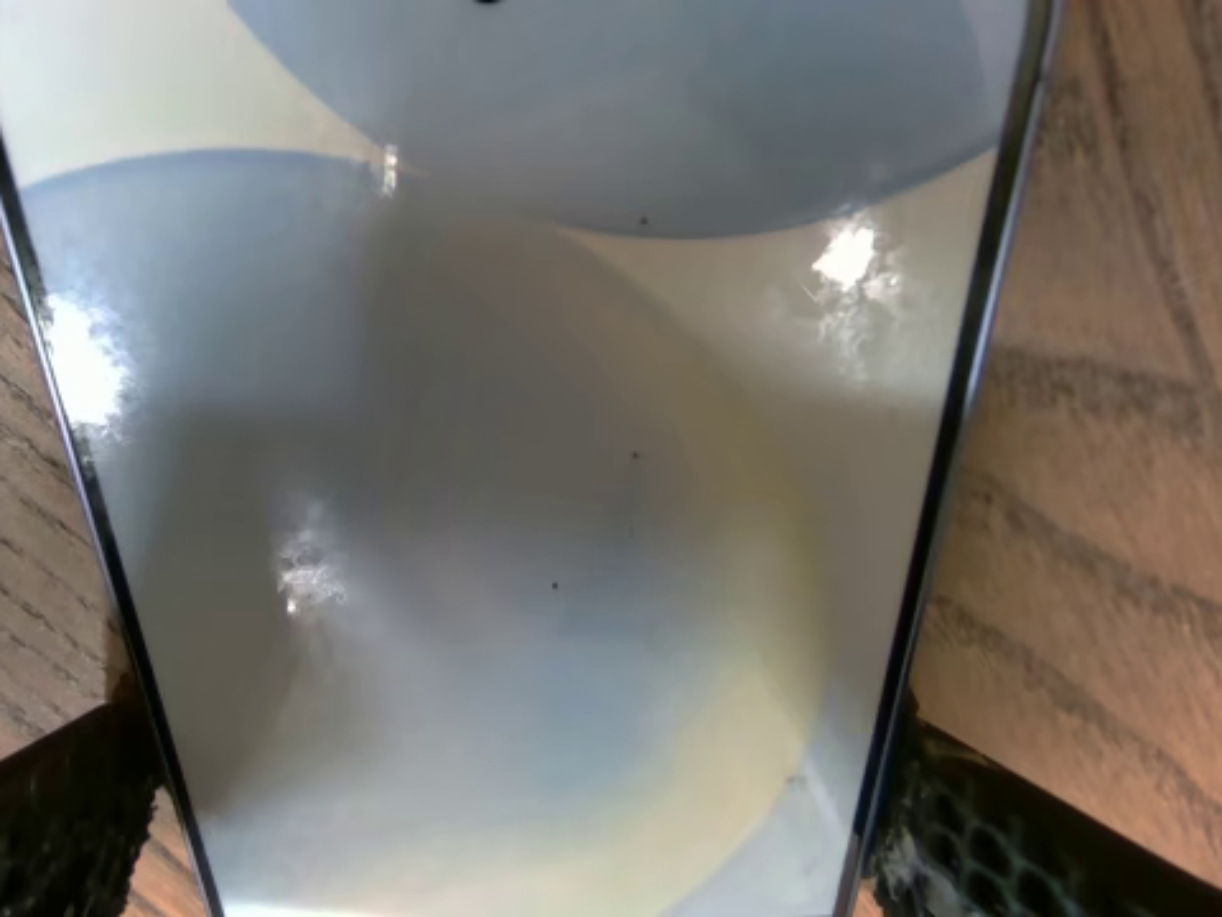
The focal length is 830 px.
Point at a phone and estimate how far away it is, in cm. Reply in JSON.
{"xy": [507, 278], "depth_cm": 6.4}
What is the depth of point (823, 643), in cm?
7.9
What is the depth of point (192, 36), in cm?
5.8
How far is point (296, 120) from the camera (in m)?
0.060
